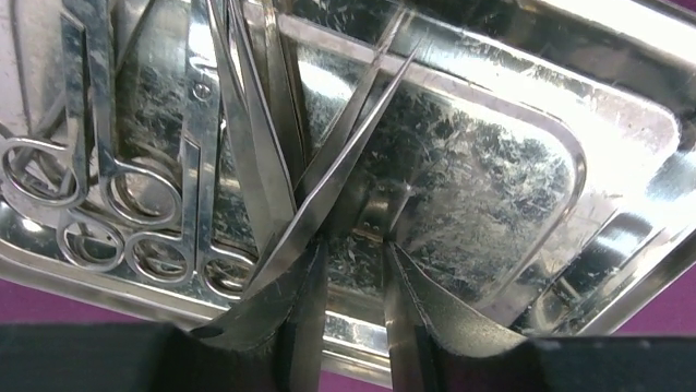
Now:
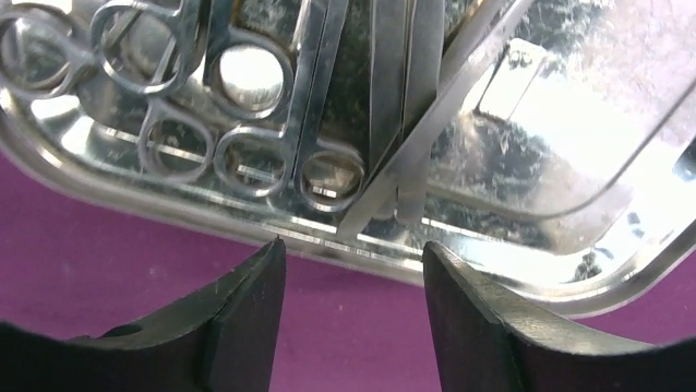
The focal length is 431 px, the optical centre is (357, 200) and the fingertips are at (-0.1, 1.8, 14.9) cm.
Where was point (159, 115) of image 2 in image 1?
[70, 220]
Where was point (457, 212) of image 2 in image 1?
[355, 306]
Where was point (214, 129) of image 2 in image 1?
[121, 231]
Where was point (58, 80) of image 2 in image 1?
out of view
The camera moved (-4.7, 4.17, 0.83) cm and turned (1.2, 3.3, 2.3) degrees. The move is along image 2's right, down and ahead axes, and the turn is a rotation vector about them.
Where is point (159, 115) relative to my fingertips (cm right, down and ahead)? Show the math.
Match in image 1: (70, 220)
Lens distortion: small
With the camera's turn undone = (70, 220) rotated by (-1.2, -3.3, -2.3) degrees = (34, 243)
Shift in y = 243 - 115 = 128 px
Pixels from centre = 243 - 200 = 43 px
Depth = (focal length · move down - pixels from centre · move ahead) / shift = (431 · 4.17 - 43 · 0.83) / 128 = (1797.27 - 35.69) / 128 = 1761.58 / 128 = 13.8 cm
Right of the camera = (x - centre x) · depth / focal length = (159 - 357) · 13.8 / 431 = -6.3 cm
Down from the camera = (y - centre y) · depth / focal length = (115 - 200) · 13.8 / 431 = -2.7 cm
From the fingertips = (right, down, depth) - fingertips = (-6.3, -2.7, 13.8) - (-0.1, 1.8, 14.9) = (-6.2, -4.5, -1.1) cm
If I closed now, would that point be between the fingertips? no
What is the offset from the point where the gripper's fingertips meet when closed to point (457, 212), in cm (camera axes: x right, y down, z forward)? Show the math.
Match in image 1: (355, 306)
Lens distortion: small
With the camera's turn undone = (355, 306) rotated by (-1.2, -3.3, -2.3) degrees = (335, 316)
Shift in x = 335 - 457 = -122 px
Pixels from centre = 335 - 357 = -22 px
Depth = (focal length · move right - pixels from centre · move ahead) / shift = (431 · (-4.7) - (-22) · 0.83) / (-122) = (-2025.7 - (-18.26)) / (-122) = -2007.44 / (-122) = 16.5 cm
Right of the camera = (x - centre x) · depth / focal length = (457 - 357) · 16.5 / 431 = 3.8 cm
Down from the camera = (y - centre y) · depth / focal length = (212 - 200) · 16.5 / 431 = 0.5 cm
From the fingertips = (right, down, depth) - fingertips = (3.8, 0.5, 16.5) - (-0.1, 1.8, 14.9) = (3.9, -1.3, 1.6) cm
If I closed now, would that point be between the fingertips? no
